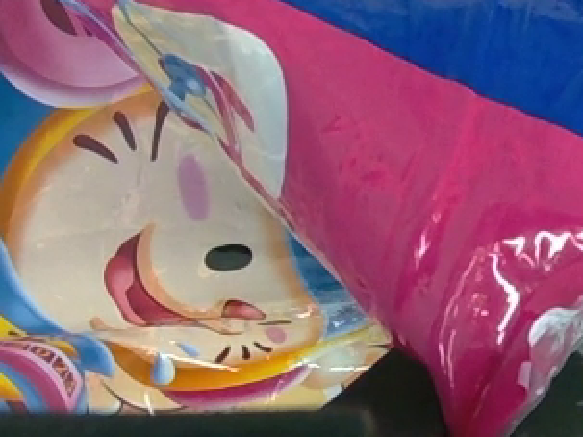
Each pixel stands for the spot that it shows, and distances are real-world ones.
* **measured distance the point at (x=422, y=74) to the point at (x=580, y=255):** 28 millimetres
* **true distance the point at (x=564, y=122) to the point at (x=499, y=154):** 9 millimetres
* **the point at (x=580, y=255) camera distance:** 80 millimetres
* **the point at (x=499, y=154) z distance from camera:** 87 millimetres
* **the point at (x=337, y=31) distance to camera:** 99 millimetres
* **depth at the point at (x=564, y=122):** 88 millimetres
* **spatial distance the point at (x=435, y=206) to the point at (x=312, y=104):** 21 millimetres
